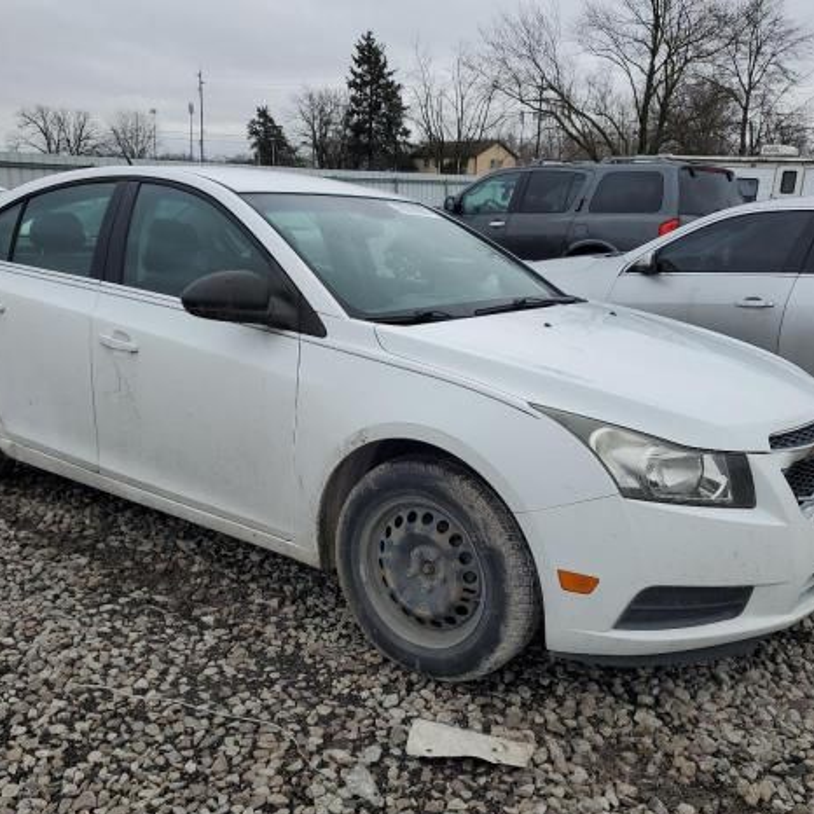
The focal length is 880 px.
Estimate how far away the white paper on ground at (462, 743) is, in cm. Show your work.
Endpoints: (406, 737), (533, 754)
Real span ≈ 36.9 cm
Span in pixels = sqrt((533 - 406)^2 + (754 - 737)^2) = 128 px
Distance from the camera = focal length * real span / span in pixels = 880 * 36.9 / 128 = 253.7 cm
